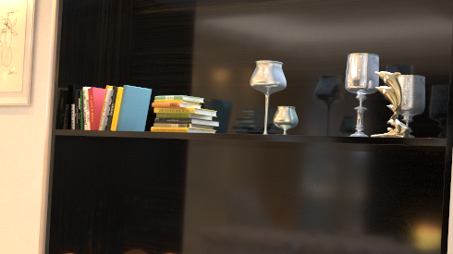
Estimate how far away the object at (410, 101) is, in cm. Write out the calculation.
Opposite edges: (408, 74), (408, 136)
Real size ≈ 28.7 cm
Size in the image = 136 - 74 = 62 px
Focal length ≈ 820 px
Depth = focal length · real size / size in the image = 820 · 28.7 / 62 = 379.6 cm
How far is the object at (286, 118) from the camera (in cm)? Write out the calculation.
Opposite edges: (285, 106), (285, 134)
Real size ≈ 14.2 cm
Size in the image = 134 - 106 = 28 px
Depth = focal length · real size / size in the image = 820 · 14.2 / 28 = 415.9 cm
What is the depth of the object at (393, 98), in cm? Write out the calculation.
Opposite edges: (391, 72), (390, 137)
Real size ≈ 28.3 cm
Size in the image = √((391 - 390)² + (137 - 72)²) = 65 px
Depth = focal length · real size / size in the image = 820 · 28.3 / 65 = 357.0 cm
